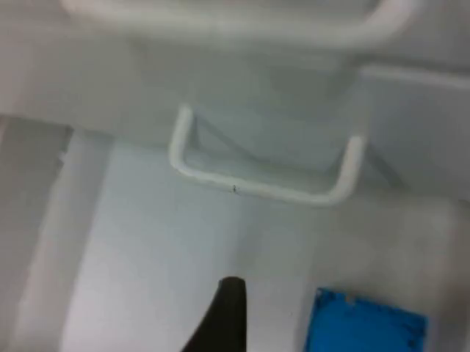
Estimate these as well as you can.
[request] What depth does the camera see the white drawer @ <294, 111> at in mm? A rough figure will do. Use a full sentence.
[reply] The white drawer @ <294, 111> appears at a camera distance of 167 mm.
